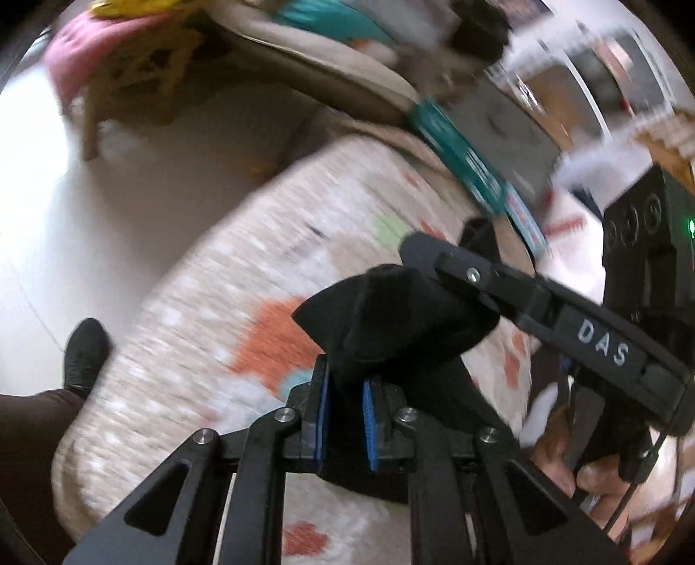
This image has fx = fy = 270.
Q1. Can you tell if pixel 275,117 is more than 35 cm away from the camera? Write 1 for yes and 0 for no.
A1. 1

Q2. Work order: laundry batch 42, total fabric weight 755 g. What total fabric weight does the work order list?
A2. The work order lists a total fabric weight of 755 g.

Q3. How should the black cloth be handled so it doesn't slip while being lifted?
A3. Pinch a thick fold of the fabric firmly and lift it slowly.

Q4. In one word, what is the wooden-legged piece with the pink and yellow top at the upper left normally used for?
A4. Sitting

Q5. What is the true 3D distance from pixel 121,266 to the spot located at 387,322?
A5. About 53.3 cm apart.

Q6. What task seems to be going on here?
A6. Handling a piece of black cloth

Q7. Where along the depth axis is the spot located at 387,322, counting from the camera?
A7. I'd estimate 12.5 cm.

